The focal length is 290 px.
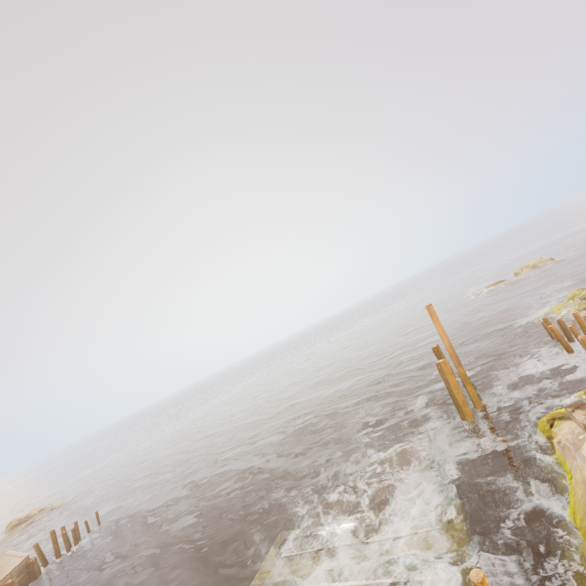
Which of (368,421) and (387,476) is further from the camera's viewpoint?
(368,421)

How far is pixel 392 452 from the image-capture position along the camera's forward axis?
14156 mm

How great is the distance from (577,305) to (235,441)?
31131 mm

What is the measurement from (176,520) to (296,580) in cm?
1428

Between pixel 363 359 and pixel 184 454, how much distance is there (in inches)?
1032

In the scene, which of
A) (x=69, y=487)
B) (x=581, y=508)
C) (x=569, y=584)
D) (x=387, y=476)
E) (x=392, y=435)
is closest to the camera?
(x=569, y=584)

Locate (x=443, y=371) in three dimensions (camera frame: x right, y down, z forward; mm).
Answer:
(6691, 3478, 13016)

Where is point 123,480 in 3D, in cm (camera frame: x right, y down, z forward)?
(-2279, 2512, 3931)

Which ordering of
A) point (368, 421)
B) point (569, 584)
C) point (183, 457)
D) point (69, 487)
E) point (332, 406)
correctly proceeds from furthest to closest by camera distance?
1. point (69, 487)
2. point (183, 457)
3. point (332, 406)
4. point (368, 421)
5. point (569, 584)

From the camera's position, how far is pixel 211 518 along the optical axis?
17.3 metres

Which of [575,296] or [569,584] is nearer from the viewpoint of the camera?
[569,584]

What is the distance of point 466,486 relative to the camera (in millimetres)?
10570

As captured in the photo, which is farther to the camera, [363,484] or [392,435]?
[392,435]

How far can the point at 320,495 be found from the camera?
14.3 metres

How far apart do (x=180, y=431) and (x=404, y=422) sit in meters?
52.6

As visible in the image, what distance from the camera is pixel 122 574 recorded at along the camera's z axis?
1602 centimetres

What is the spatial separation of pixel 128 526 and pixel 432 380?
2561cm

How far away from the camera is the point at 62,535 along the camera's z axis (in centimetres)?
2022

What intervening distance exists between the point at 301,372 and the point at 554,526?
5071 centimetres

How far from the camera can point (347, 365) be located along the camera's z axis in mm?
41938

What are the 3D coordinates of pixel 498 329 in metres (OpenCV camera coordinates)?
(18.12, 3.19, 25.83)

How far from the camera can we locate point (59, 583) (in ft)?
60.8

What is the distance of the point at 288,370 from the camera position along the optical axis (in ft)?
230
